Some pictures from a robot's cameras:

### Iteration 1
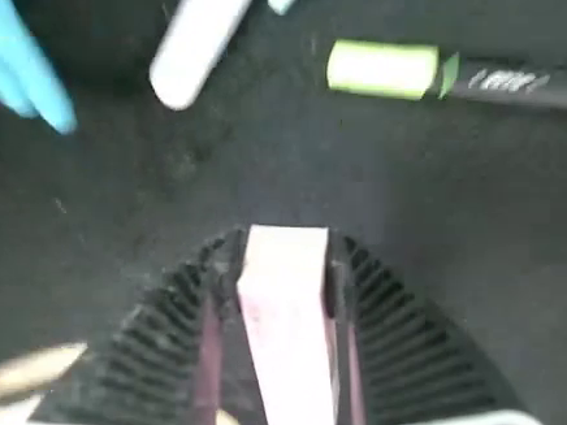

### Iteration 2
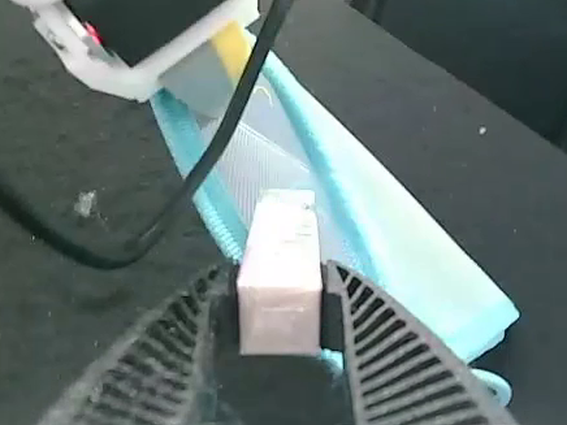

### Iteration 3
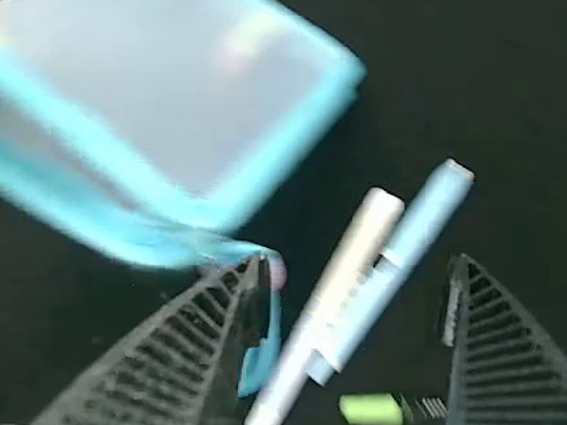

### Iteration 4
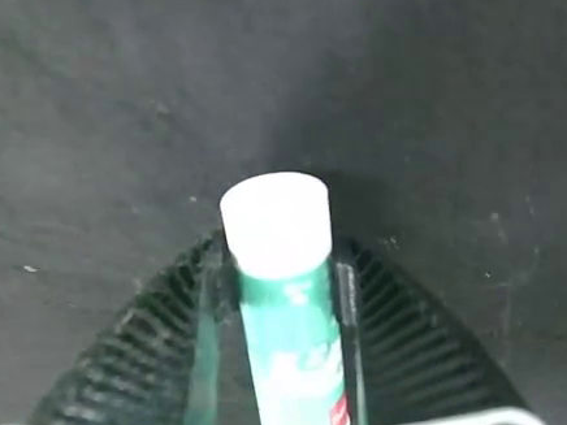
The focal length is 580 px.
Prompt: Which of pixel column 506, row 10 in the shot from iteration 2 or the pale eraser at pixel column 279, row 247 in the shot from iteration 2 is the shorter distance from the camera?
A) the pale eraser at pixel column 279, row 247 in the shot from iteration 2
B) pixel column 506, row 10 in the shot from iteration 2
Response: A) the pale eraser at pixel column 279, row 247 in the shot from iteration 2

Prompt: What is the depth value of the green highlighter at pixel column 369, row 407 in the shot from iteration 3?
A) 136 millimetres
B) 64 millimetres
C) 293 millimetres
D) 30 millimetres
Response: C) 293 millimetres

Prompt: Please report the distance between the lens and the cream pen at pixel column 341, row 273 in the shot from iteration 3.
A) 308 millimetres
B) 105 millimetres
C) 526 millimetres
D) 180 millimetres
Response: A) 308 millimetres

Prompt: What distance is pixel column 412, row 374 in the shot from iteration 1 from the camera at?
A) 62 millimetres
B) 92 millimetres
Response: B) 92 millimetres

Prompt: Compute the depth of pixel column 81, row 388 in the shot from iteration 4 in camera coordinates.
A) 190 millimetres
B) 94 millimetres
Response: B) 94 millimetres

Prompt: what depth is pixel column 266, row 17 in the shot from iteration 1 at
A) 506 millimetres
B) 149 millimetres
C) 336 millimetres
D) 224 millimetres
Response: B) 149 millimetres

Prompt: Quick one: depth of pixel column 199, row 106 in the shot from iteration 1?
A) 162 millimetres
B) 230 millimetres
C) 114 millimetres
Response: A) 162 millimetres

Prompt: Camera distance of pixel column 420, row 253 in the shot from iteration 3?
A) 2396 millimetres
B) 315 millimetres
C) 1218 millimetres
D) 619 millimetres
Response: B) 315 millimetres

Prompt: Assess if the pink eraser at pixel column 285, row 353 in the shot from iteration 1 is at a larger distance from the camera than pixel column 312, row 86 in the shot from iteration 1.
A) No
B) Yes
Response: A) No

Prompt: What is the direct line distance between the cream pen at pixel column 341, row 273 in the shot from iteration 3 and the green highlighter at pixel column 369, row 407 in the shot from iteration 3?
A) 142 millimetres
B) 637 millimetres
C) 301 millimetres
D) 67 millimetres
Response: D) 67 millimetres

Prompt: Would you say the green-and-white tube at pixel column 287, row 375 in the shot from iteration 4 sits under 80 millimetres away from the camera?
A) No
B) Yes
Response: A) No

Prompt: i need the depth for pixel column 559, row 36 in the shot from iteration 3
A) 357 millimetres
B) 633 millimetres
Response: A) 357 millimetres

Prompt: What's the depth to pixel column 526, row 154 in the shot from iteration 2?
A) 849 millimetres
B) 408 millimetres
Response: B) 408 millimetres

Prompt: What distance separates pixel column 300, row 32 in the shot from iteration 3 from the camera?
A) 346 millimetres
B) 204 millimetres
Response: A) 346 millimetres

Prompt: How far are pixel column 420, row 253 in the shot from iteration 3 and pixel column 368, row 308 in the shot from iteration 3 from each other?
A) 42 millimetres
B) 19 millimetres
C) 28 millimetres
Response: A) 42 millimetres

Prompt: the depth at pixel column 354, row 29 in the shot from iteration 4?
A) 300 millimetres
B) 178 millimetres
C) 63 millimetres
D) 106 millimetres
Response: D) 106 millimetres

